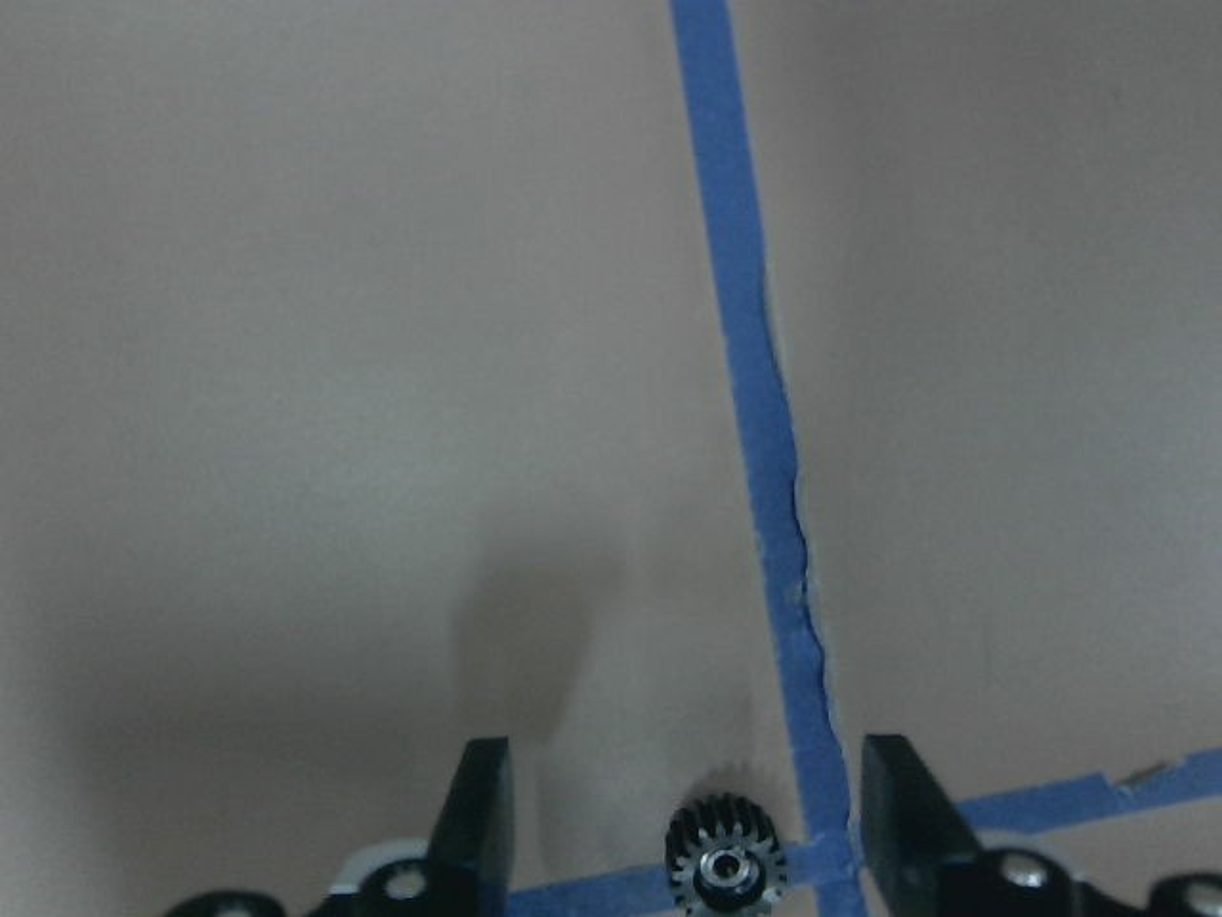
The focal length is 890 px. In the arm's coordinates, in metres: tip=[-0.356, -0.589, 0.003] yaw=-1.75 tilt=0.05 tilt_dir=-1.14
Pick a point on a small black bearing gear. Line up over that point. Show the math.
Small black bearing gear: pixel (724, 862)
Going straight down, the gripper lands at: (679, 759)
Error right in the image ≈ 0.007 m
Error up in the image ≈ -0.018 m
Image right, in the arm's axes = (cos(yaw), sin(yaw)) = (cos(-1.75), sin(-1.75)) = (-0.178, -0.984)
Image up, in the arm's axes = (-sin(yaw), cos(yaw)) = (0.984, -0.178)
Move = error right × image right + error up × image up = 0.007 × (-0.178, -0.984) + (-0.018) × (0.984, -0.178) = (-0.019, -0.004) m
Target = tip + move = (-0.356, -0.589) + (-0.019, -0.004) = (-0.375, -0.593) m
Length of the move = √((-0.019)² + (-0.004)²) = 0.019 m
Lined up to begin with (within 0.02 m)? 0.019 < 0.02, so yes
